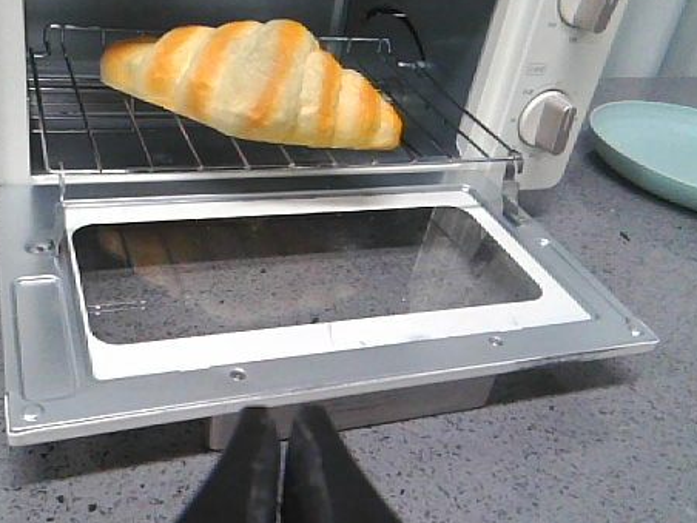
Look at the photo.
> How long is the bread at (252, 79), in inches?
5.4 inches
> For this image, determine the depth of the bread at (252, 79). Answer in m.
0.347 meters
